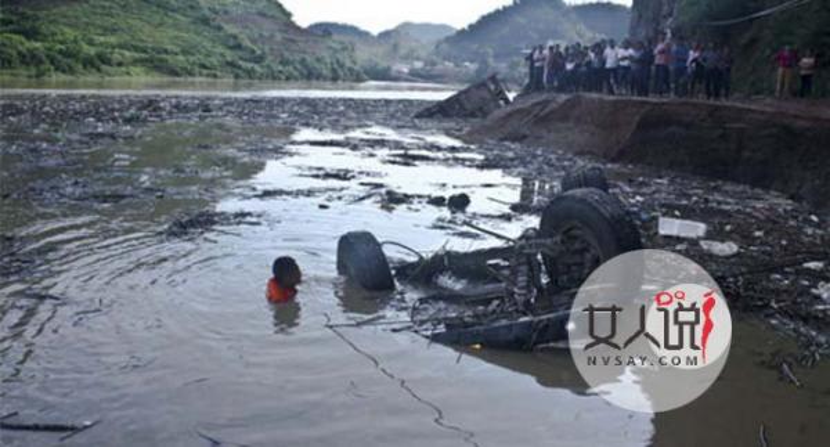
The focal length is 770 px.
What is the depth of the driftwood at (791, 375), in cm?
476.2
